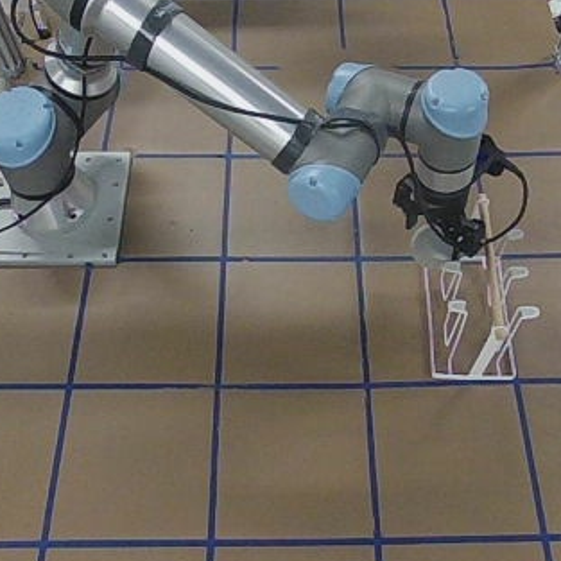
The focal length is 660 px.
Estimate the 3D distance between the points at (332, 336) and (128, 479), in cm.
39.3
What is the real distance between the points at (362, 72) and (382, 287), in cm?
43.5
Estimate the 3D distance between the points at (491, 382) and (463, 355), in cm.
6.1
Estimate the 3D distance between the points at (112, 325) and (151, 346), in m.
0.082
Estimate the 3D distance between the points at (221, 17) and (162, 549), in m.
1.136
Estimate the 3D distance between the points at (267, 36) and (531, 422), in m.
0.980
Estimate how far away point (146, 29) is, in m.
0.704
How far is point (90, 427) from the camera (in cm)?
103.1
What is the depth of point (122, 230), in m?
1.202
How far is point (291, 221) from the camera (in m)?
1.218
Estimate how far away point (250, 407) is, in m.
1.041
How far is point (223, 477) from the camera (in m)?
0.988
